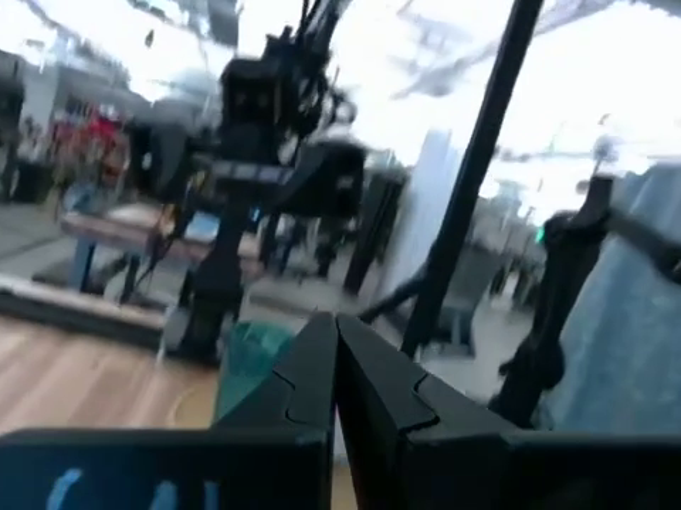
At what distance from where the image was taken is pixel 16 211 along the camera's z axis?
4180mm

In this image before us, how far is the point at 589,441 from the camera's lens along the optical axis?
37mm

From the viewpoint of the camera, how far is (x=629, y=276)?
193.2 cm

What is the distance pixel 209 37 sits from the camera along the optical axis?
4.331 metres

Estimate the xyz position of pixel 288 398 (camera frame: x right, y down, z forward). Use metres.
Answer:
(-0.007, 0.020, 0.064)

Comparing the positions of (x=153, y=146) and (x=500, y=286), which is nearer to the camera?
(x=153, y=146)

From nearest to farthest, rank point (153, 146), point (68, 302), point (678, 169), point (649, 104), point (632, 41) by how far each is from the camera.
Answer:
point (153, 146) < point (68, 302) < point (678, 169) < point (632, 41) < point (649, 104)

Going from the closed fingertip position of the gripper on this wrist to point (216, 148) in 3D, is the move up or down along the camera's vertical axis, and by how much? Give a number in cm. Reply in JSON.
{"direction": "up", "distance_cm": 10.8}

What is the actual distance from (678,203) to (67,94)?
190.04 inches

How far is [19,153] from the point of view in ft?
13.697

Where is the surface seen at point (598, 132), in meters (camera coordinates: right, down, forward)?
(2.130, -1.023, 4.019)

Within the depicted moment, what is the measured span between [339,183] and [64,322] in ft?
1.883

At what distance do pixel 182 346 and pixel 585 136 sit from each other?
166.77 inches

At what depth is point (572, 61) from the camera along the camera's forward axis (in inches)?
142.14

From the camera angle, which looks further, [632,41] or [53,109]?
[53,109]

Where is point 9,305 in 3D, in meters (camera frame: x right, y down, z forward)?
(-0.528, 0.080, 0.680)

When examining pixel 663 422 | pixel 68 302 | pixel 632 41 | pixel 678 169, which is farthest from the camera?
pixel 632 41

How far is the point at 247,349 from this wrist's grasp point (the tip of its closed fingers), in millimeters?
344

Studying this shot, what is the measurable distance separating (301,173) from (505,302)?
4366 millimetres

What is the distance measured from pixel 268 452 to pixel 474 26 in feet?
14.356

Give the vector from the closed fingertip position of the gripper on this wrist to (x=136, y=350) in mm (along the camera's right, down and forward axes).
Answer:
(-329, 134, 600)

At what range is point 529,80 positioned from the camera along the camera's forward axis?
3852mm

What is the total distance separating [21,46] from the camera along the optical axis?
4.104 meters

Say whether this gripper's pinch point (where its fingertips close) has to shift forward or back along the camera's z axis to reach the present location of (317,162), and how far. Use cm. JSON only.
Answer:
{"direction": "forward", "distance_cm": 24.0}

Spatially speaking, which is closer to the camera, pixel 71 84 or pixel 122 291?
pixel 122 291

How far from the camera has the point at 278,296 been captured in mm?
3498

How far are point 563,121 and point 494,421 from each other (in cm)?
452.9
